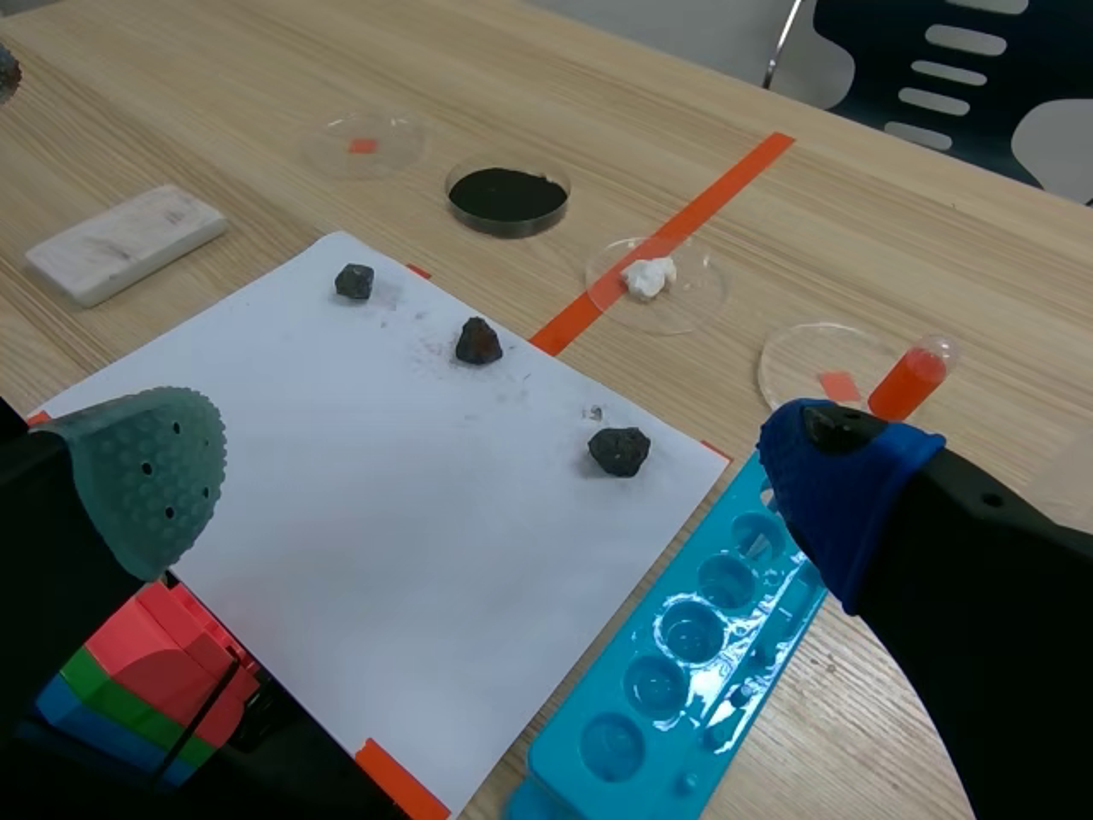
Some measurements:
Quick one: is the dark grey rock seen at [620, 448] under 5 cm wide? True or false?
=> true
